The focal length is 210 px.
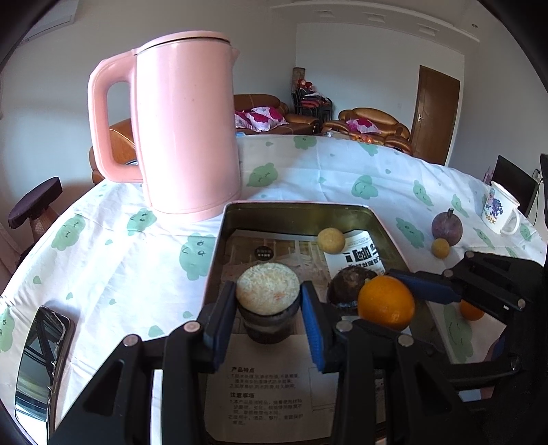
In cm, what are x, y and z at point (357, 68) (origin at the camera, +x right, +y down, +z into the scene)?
(176.2, -326.9, 286.7)

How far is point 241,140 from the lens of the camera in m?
0.362

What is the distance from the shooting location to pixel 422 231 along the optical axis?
0.247m

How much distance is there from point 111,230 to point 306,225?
253 mm

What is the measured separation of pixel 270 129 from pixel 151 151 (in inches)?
101.23

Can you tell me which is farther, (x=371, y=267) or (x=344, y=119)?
(x=344, y=119)

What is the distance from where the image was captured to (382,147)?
36.4cm

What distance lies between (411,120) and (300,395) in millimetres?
4531

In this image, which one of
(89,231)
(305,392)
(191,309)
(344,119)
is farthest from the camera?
(344,119)

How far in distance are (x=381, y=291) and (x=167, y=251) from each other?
0.202 meters

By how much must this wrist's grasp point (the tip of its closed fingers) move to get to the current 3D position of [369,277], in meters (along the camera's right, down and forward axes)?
(0.078, -0.002, 0.015)

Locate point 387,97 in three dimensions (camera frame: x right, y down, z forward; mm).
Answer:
(2299, -2640, 2905)

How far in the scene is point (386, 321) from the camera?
9.8 centimetres

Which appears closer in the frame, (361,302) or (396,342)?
(396,342)

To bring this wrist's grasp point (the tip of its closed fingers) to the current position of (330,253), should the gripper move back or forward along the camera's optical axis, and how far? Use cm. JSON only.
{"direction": "forward", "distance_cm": 7.3}

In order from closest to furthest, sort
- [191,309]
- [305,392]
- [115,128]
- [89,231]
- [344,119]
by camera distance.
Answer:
[305,392], [191,309], [89,231], [115,128], [344,119]

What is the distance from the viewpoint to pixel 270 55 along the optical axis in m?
2.786

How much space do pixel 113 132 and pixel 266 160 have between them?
3.819ft

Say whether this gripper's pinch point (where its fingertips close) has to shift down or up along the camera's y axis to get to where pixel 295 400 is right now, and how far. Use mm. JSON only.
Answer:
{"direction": "down", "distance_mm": 72}

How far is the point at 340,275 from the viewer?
0.515 feet

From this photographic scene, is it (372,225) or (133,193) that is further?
(133,193)

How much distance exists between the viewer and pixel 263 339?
0.125m

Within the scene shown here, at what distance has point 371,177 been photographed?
344mm

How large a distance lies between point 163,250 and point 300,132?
2.989 meters

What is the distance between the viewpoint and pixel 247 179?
0.340 meters

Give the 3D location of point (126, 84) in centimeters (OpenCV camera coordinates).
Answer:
(-149.0, -157.8, 137.7)

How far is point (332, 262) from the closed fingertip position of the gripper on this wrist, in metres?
0.095
